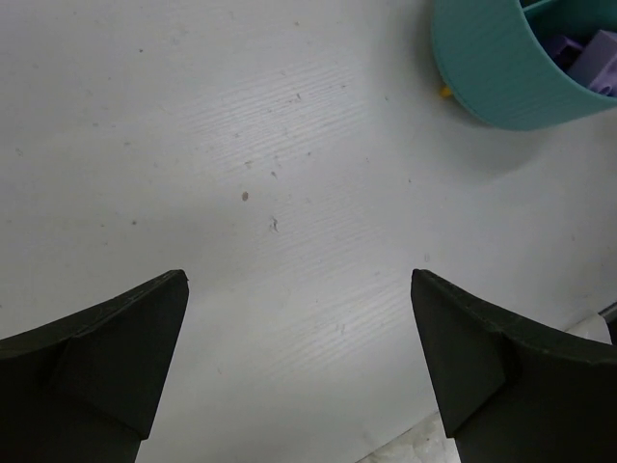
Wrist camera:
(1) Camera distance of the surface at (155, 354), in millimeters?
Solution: 123 mm
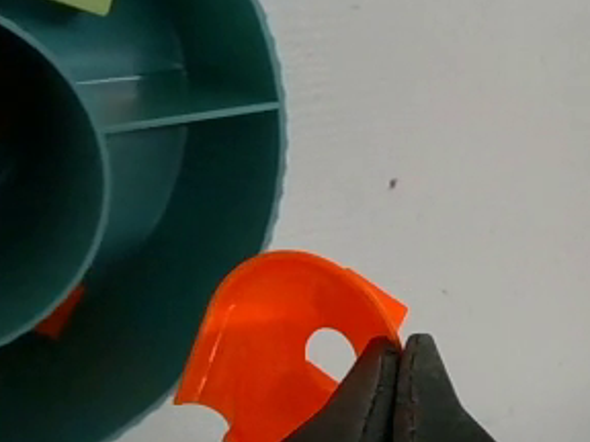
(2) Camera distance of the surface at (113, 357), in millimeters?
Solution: 215 mm
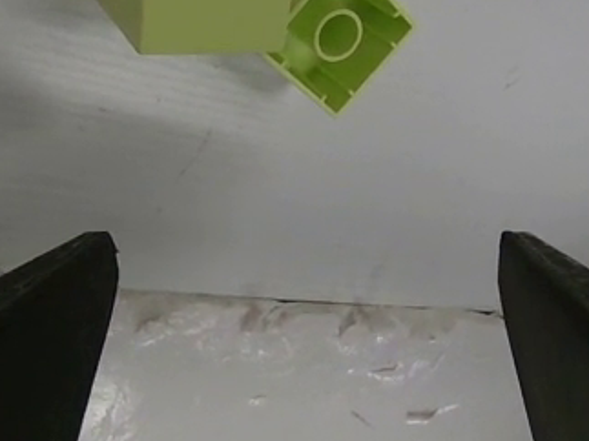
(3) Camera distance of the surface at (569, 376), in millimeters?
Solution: 105 mm
